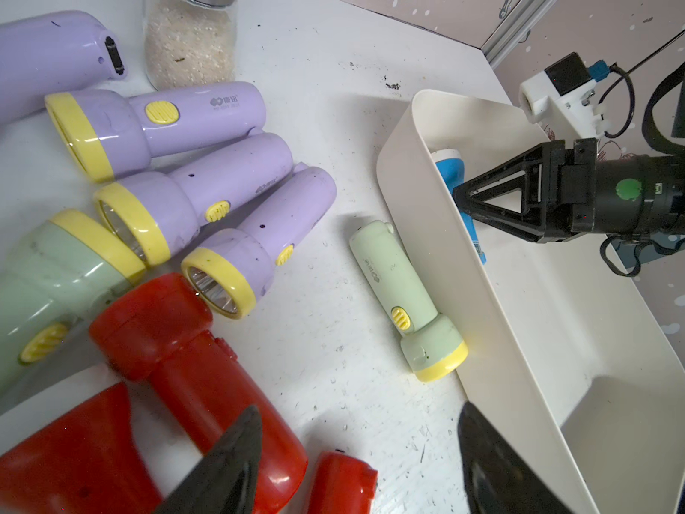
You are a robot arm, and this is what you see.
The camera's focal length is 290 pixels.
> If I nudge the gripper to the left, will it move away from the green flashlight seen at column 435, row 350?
Yes
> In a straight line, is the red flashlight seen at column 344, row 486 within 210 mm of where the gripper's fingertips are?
Yes
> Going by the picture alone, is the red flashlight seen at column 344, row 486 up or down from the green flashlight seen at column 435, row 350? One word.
Down
